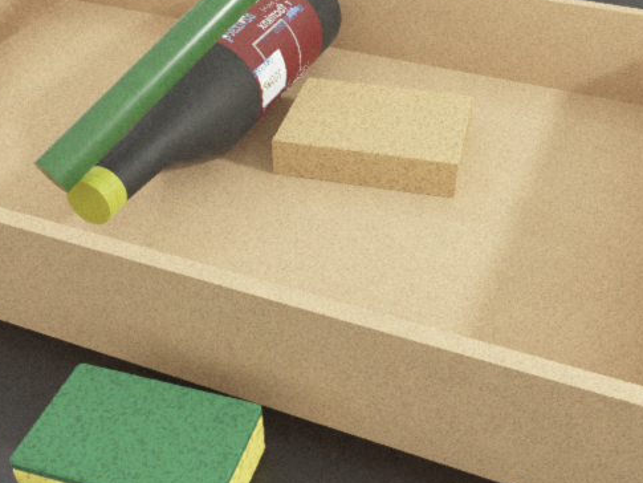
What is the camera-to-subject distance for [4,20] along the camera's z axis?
754 millimetres

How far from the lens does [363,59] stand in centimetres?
72.9

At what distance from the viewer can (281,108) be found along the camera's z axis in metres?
0.663

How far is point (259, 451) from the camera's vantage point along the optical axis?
398 millimetres

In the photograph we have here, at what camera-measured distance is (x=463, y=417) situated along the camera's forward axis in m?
0.375

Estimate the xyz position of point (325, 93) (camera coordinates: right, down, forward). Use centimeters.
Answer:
(0.3, -10.9, 62.2)

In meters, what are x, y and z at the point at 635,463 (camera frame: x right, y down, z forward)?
(0.131, 0.093, 0.350)

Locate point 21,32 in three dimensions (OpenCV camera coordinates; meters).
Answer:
(-0.271, -0.189, 0.773)

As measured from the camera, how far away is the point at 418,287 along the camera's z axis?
1.625ft

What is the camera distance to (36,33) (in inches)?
30.33

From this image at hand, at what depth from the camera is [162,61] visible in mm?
494

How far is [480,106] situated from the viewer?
0.663 meters
